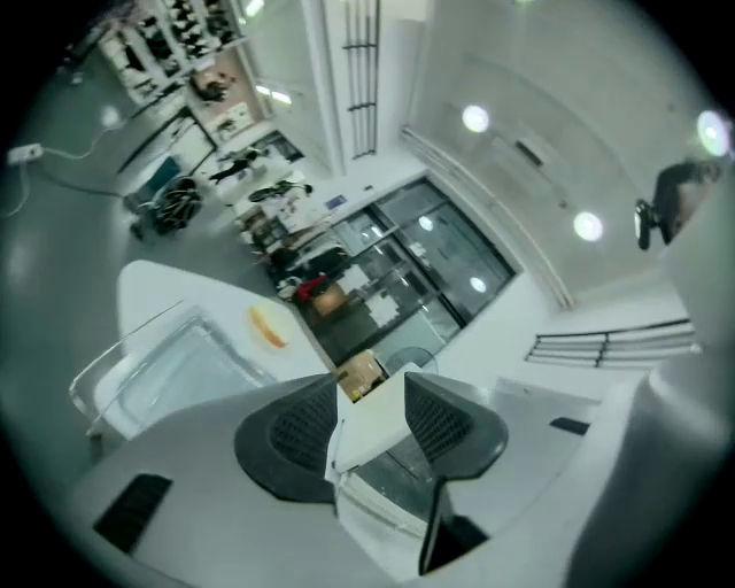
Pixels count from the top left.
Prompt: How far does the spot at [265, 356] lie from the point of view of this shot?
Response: 34 cm.

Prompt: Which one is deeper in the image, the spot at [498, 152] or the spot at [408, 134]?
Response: The spot at [408, 134].

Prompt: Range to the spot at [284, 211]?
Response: 298 cm.

